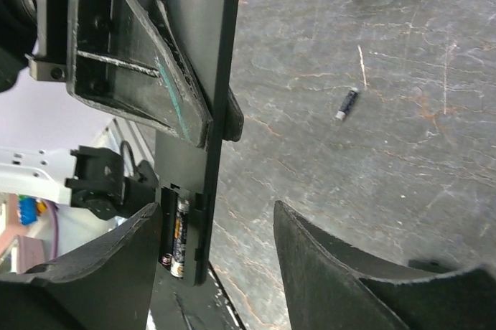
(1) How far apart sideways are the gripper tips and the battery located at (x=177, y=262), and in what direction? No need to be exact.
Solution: About 2 cm left.
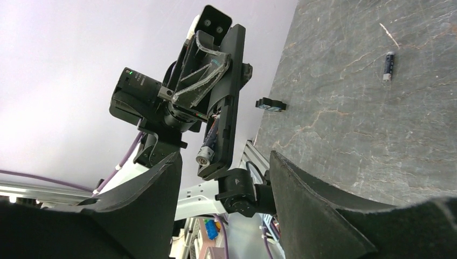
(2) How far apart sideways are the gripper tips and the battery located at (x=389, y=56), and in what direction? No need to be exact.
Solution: About 24 cm right.
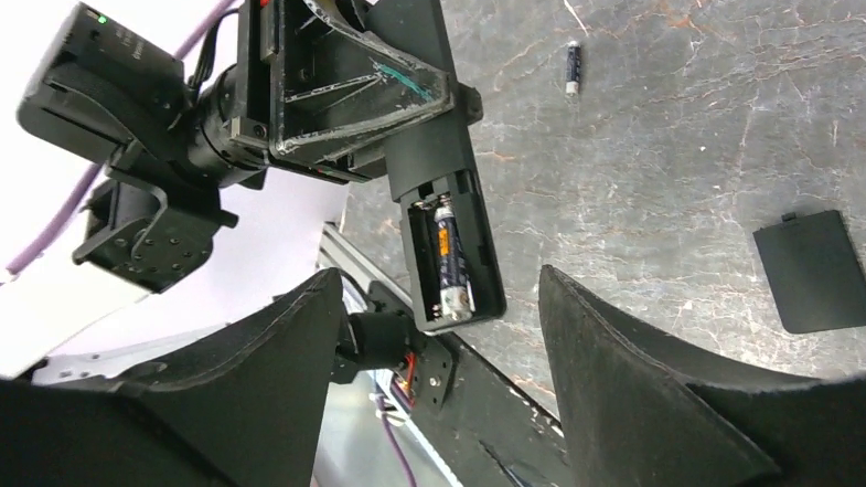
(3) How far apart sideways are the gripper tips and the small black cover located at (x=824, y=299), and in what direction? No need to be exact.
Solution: About 19 cm right.
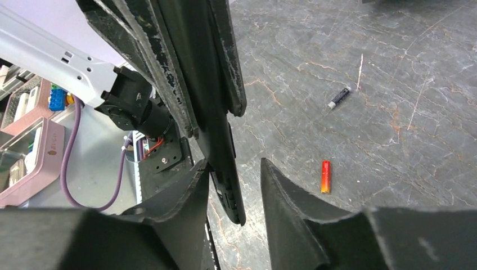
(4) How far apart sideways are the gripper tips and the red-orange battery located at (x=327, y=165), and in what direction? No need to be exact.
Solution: About 12 cm right.
